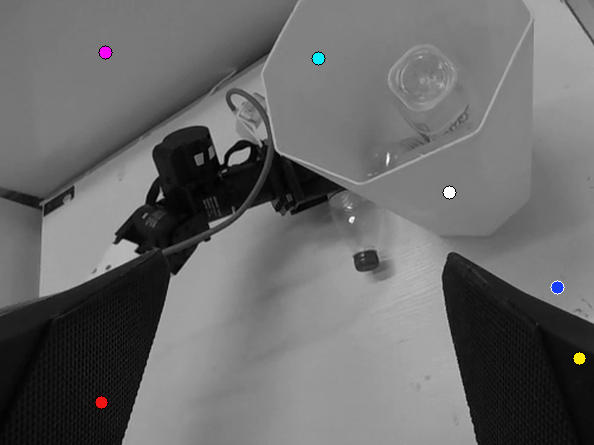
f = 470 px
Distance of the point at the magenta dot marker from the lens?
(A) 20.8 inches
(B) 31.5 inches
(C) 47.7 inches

(B)

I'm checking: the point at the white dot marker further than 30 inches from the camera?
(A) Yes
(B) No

(B)

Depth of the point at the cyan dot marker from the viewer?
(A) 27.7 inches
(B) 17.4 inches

(B)

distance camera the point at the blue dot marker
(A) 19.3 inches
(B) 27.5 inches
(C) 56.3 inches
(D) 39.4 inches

(A)

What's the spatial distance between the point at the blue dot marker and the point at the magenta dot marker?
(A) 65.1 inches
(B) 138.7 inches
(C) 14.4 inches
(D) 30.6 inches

(D)

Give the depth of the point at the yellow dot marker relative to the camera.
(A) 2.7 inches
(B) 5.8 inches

(A)

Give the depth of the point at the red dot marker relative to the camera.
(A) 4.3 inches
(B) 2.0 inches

(A)

